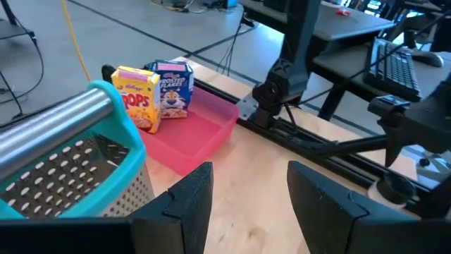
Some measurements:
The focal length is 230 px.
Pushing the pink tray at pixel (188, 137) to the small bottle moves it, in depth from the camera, closer
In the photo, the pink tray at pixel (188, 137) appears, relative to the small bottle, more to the left.
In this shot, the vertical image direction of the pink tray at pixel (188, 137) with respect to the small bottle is up.
